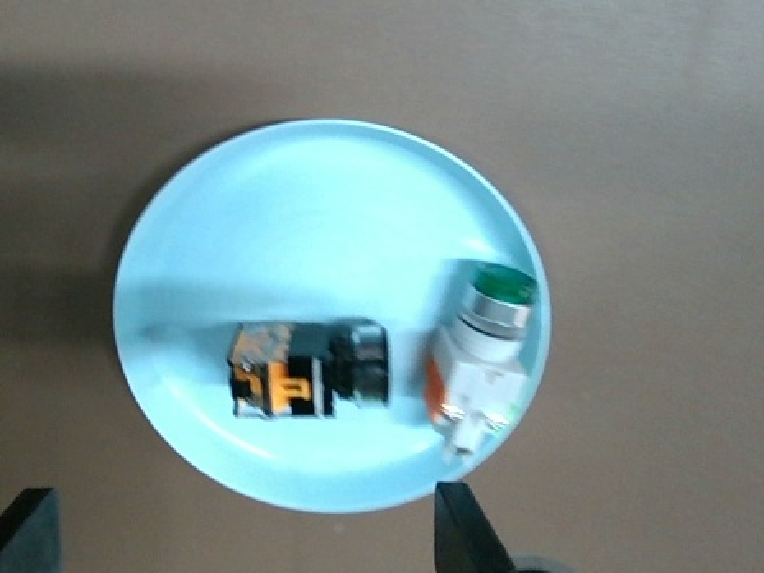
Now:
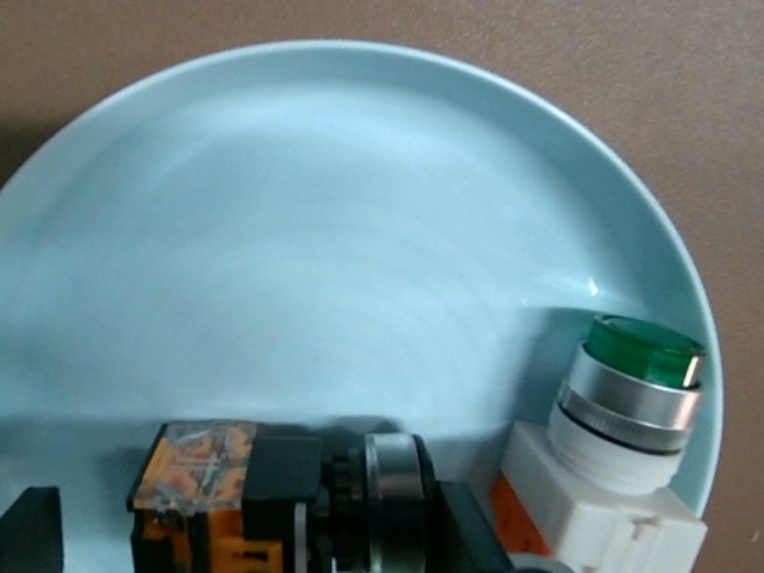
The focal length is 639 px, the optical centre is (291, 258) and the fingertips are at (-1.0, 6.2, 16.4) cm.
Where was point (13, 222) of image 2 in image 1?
[157, 211]
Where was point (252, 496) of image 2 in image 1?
[292, 357]
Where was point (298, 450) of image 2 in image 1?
[316, 335]
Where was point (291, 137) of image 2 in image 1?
[313, 163]
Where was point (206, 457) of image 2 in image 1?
[266, 339]
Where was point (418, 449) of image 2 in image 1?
[383, 335]
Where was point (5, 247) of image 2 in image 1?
[152, 225]
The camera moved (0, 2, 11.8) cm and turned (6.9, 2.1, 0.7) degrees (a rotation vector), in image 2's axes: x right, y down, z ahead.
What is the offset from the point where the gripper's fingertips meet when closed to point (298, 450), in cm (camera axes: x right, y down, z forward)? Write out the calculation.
Same point in image 1: (316, 335)
Lens distortion: small
Without the rotation = (316, 335) rotated by (-6.9, -2.1, -0.7) degrees = (294, 414)
Parallax in y = 414 - 450 = -36 px
Pixels from centre = 414 - 258 = 156 px
Depth = (focal length * move down - pixels from centre * move ahead) / parallax = (639 * 2 - 156 * 11.8) / (-36) = (1278 - 1840.8) / (-36) = -562.8 / (-36) = 15.6 cm
Right of the camera = (x - centre x) * depth / focal length = (298 - 291) * 15.6 / 639 = 0.2 cm
Down from the camera = (y - centre y) * depth / focal length = (450 - 258) * 15.6 / 639 = 4.7 cm
Offset = (right, down, depth) - fingertips = (0.2, 4.7, 15.6) - (-1.0, 6.2, 16.4) = (1.2, -1.5, -0.8) cm
Between the fingers? maybe
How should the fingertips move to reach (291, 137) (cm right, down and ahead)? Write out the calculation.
Same point in image 1: (313, 163)
Lens distortion: small
Without the rotation = (313, 163) rotated by (-6.9, -2.1, -0.7) degrees = (289, 241)
Parallax in y = 241 - 137 = 104 px
Pixels from centre = 241 - 258 = -17 px
Depth = (focal length * move down - pixels from centre * move ahead) / parallax = (639 * 2 - (-17) * 11.8) / 104 = (1278 - (-200.6)) / 104 = 1478.6 / 104 = 14.2 cm
Right of the camera = (x - centre x) * depth / focal length = (291 - 291) * 14.2 / 639 = 0.0 cm
Down from the camera = (y - centre y) * depth / focal length = (137 - 258) * 14.2 / 639 = -2.7 cm
Offset = (right, down, depth) - fingertips = (0.0, -2.7, 14.2) - (-1.0, 6.2, 16.4) = (1.0, -8.9, -2.2) cm
Between the fingers? no
